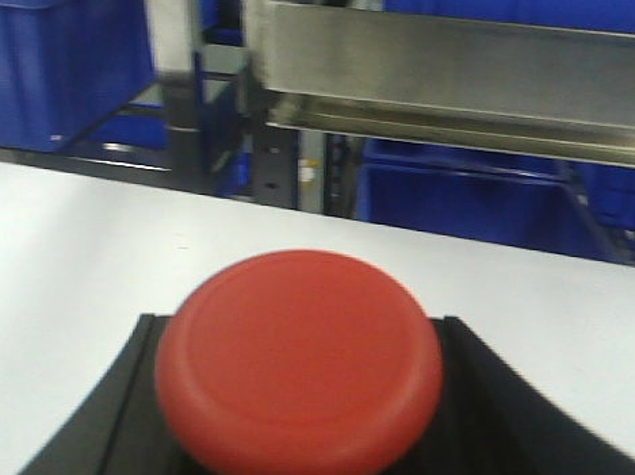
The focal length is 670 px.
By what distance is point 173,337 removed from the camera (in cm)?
9.5

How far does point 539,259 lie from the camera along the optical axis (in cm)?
53.8

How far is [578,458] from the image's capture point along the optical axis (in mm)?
81

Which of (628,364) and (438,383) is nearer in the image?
(438,383)

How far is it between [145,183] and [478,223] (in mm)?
609

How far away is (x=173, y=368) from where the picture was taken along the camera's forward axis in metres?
0.09

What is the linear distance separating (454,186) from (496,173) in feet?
0.23

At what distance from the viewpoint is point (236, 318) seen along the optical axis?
0.320 ft

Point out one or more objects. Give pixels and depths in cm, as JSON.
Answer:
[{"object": "red button", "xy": [298, 366], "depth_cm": 9.2}]

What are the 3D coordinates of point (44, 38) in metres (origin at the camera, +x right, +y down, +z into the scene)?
(-0.269, -0.196, 0.642)

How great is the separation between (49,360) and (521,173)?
0.83 meters

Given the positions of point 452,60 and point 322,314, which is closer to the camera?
point 322,314

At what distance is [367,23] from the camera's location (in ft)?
1.60

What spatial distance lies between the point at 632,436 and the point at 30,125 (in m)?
0.60

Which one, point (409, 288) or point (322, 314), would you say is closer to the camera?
point (322, 314)

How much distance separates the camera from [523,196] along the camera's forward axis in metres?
1.08

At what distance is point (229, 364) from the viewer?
91mm

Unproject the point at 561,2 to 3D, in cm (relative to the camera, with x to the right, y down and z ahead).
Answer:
(17.6, -17.1, 47.9)
